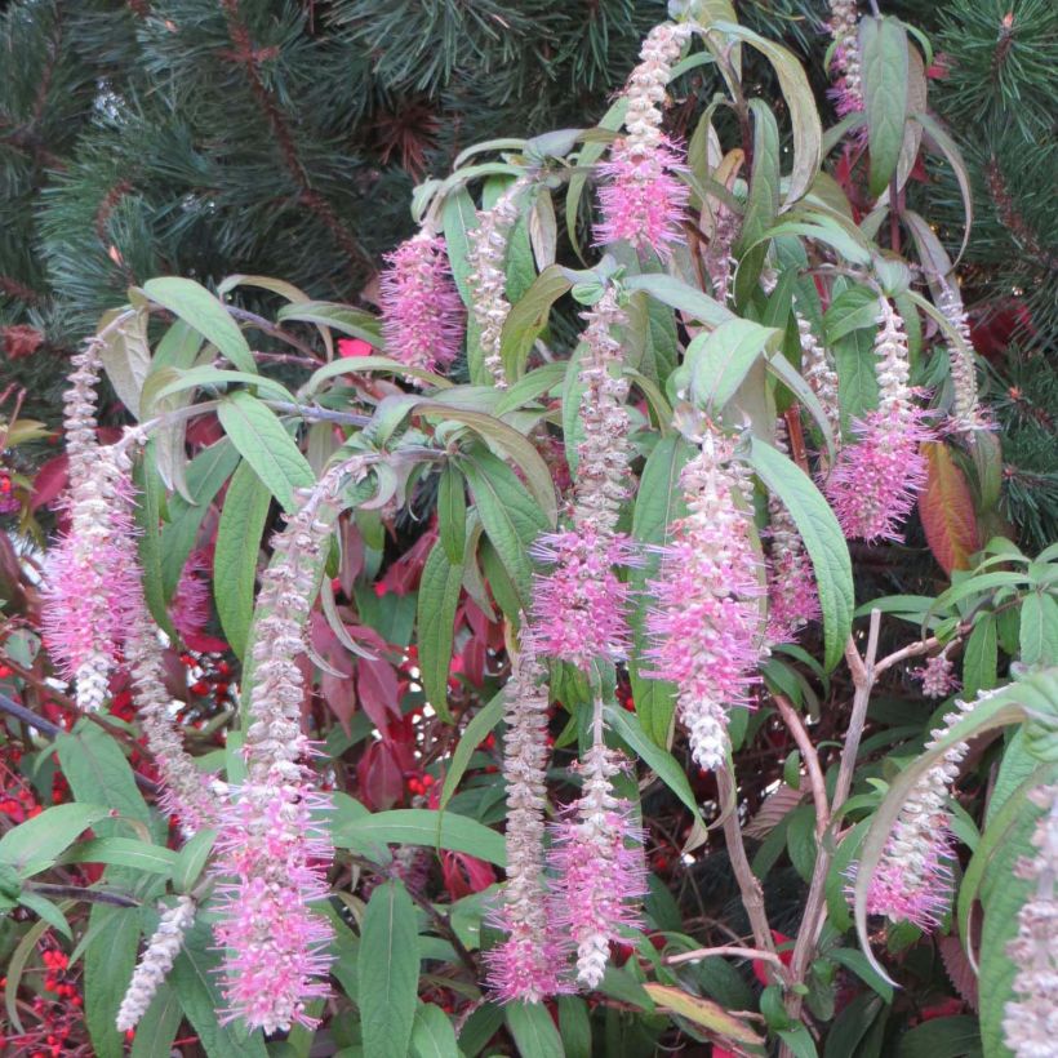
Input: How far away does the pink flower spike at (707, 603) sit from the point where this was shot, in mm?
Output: 643 mm
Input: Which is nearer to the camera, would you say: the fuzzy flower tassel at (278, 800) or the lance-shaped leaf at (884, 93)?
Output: the fuzzy flower tassel
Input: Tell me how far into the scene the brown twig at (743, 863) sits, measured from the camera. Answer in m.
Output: 0.855 m
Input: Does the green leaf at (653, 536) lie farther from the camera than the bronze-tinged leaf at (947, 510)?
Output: no
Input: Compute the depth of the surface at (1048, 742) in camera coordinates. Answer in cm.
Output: 58.8 cm
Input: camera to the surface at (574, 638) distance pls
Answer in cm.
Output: 70.2 cm
